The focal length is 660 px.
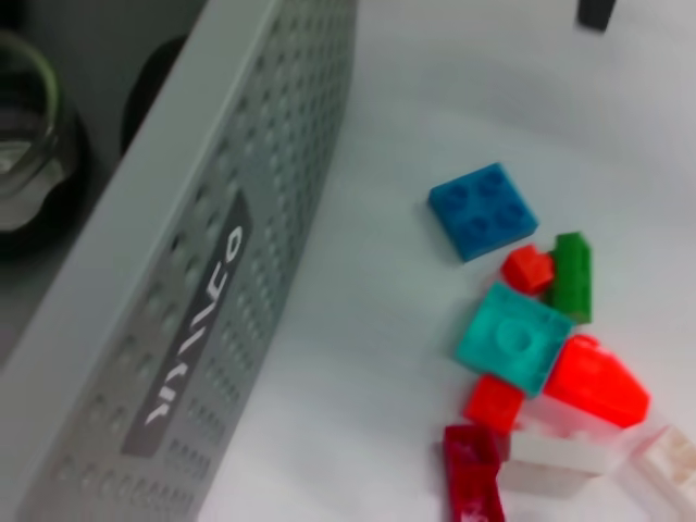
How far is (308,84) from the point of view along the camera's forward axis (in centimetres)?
17.7

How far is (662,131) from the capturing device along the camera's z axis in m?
0.280

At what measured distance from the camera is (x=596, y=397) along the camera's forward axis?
22.2 cm

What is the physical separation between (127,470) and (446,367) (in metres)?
0.136

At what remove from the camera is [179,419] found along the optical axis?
149 millimetres

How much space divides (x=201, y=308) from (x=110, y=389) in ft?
0.113

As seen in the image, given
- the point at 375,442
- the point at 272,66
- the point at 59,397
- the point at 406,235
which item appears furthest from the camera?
the point at 406,235

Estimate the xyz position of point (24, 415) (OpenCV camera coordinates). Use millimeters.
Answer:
(-37, 18, 78)

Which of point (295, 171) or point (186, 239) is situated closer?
point (186, 239)

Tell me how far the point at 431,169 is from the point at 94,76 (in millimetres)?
145

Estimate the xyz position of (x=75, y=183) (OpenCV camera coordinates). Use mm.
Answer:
(-97, -30, 246)

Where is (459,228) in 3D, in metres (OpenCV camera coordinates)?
(0.045, -0.014, 0.249)

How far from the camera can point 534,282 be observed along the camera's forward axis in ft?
0.778

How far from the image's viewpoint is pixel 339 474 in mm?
223

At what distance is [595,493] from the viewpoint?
22.4 centimetres

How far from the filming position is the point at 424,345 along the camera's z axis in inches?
9.48

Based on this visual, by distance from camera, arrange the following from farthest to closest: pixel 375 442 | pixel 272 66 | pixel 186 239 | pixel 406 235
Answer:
pixel 406 235 > pixel 375 442 > pixel 272 66 > pixel 186 239

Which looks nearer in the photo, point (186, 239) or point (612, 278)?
point (186, 239)

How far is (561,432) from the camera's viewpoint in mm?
231

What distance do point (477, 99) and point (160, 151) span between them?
21.6cm

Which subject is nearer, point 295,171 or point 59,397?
point 59,397

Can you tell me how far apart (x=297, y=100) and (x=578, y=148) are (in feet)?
0.502

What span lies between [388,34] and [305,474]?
0.191 m
